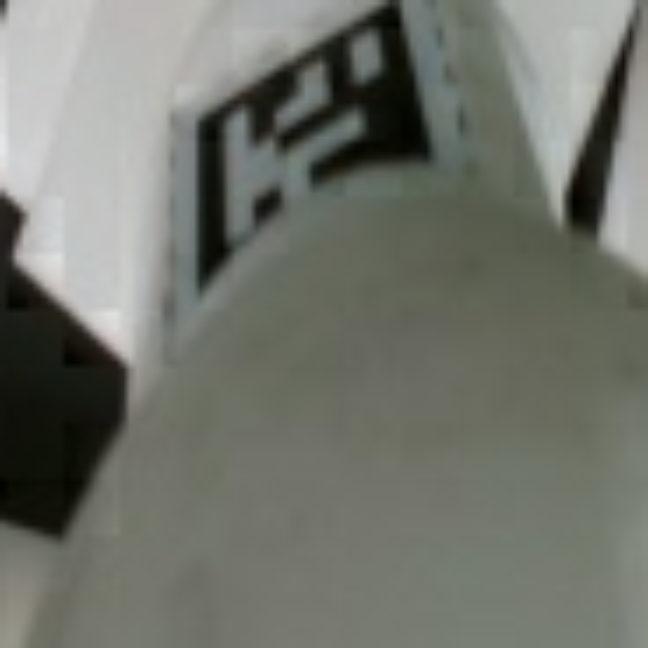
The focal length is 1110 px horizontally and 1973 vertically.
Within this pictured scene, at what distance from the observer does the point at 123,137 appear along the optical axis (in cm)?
16.7

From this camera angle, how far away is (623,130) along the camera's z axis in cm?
19.3

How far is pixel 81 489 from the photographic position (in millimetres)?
210

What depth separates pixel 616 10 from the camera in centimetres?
16.0

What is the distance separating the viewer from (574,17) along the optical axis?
160 mm

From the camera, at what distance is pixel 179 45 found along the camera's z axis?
0.163 m

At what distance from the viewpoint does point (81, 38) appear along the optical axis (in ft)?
0.563
